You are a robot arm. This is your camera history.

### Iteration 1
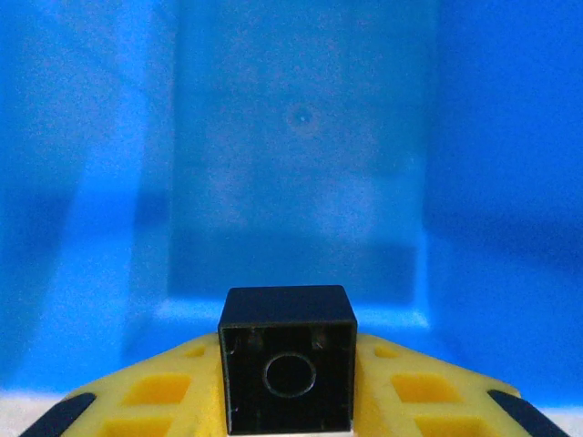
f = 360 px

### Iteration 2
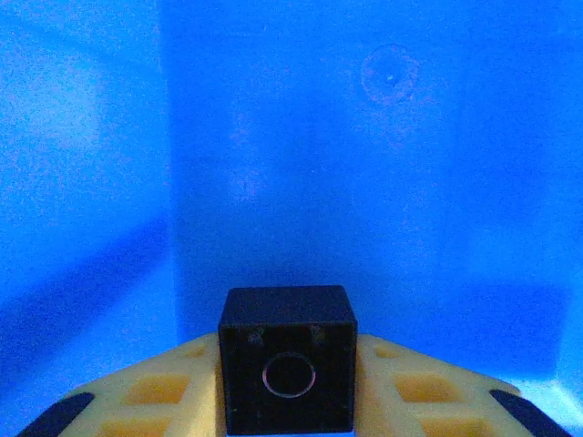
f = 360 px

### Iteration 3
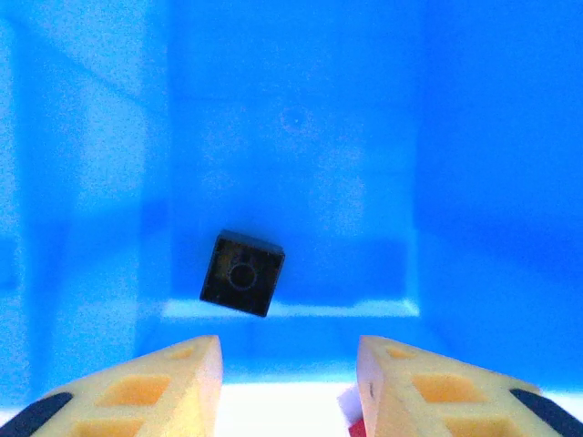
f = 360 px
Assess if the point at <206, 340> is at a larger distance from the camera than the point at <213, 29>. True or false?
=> false
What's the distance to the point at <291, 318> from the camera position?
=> 18.3cm
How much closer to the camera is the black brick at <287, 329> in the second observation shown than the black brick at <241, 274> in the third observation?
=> 8.3cm
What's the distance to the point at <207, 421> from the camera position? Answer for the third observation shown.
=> 7.8cm
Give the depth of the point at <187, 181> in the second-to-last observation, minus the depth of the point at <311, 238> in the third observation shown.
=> -8.3cm
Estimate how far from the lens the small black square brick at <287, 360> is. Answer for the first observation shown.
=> 8.2cm
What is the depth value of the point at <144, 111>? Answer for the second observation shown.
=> 9.1cm
